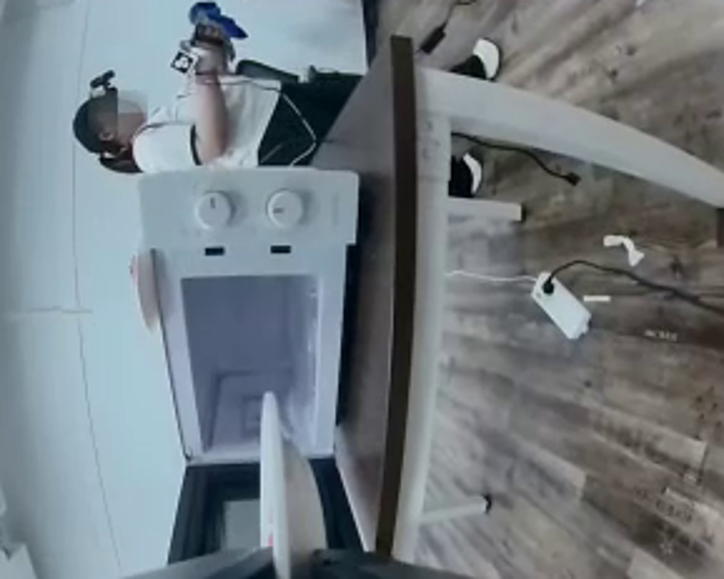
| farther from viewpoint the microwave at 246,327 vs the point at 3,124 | The point at 3,124. |
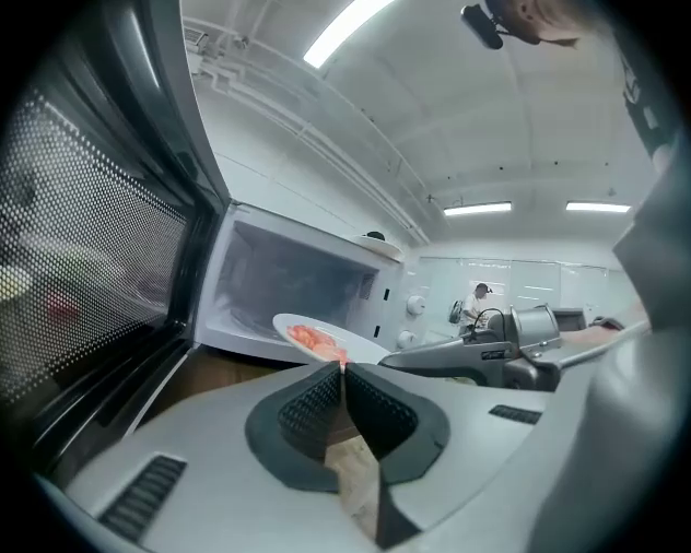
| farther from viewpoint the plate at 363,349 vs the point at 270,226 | The point at 270,226. |
